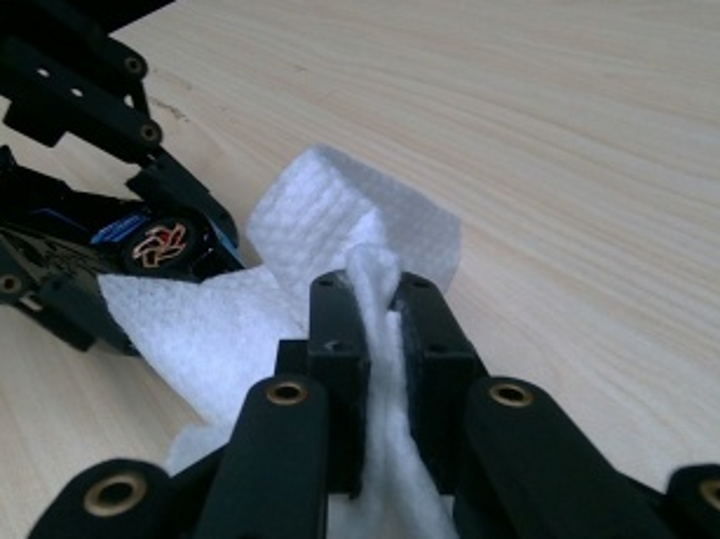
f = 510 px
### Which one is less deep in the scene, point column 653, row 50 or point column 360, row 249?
That's point column 360, row 249.

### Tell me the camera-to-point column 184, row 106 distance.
The camera is 0.331 metres from point column 184, row 106.

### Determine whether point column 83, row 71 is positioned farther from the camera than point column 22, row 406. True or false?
False

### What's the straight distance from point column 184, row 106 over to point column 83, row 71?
My estimate is 0.182 metres.

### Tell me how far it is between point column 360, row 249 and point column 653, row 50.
About 0.260 metres, straight-line.

